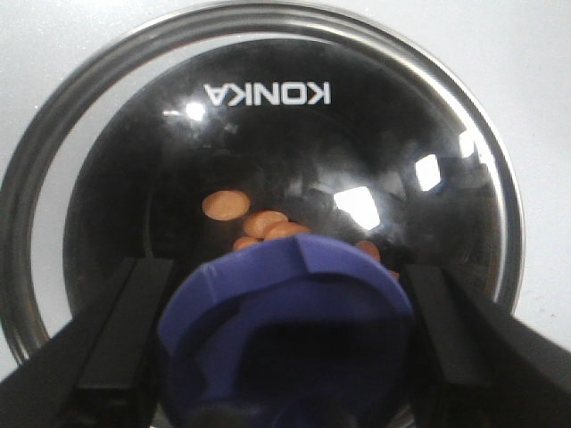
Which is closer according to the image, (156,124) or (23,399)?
(23,399)

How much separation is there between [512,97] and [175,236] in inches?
8.74

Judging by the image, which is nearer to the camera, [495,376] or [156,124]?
[495,376]

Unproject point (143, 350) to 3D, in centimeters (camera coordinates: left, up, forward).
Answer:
(2.6, -2.8, 7.9)

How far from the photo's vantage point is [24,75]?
0.825ft

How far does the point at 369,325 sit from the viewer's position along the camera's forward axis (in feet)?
0.293

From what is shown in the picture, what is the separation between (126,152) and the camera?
8.26 inches

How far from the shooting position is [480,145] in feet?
0.650

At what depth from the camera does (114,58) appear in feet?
0.608

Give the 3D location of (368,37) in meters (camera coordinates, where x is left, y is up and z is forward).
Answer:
(-0.038, 0.072, 0.202)

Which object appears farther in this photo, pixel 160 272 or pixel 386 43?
pixel 386 43

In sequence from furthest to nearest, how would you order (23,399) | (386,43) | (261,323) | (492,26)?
1. (492,26)
2. (386,43)
3. (261,323)
4. (23,399)

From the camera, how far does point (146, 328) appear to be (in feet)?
0.275

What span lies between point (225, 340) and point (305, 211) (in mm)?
165

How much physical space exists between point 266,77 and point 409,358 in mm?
160

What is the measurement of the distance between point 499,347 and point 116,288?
2.98 inches

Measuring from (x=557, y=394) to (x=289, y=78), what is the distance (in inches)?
7.13

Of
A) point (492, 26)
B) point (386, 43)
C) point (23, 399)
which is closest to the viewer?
point (23, 399)

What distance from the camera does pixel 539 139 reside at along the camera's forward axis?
0.280m

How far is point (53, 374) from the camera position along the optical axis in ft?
0.230

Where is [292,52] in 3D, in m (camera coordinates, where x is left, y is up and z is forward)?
(-0.003, 0.069, 0.212)

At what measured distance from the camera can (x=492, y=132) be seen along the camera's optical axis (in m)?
0.197

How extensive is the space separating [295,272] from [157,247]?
0.550ft
